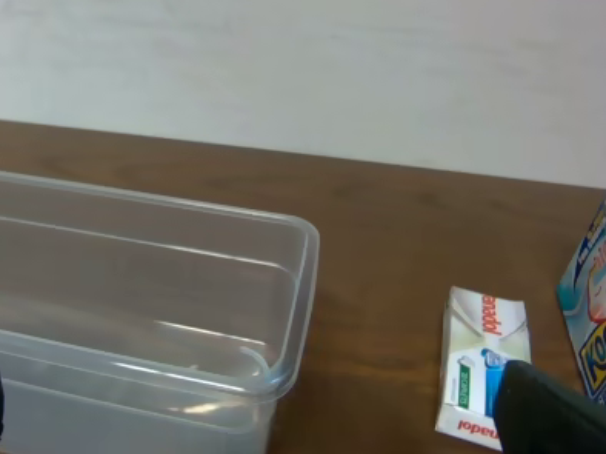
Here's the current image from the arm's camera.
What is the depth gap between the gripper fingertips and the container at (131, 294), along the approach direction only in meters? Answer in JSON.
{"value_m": 0.221}
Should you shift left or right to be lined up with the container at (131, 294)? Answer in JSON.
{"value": "left"}
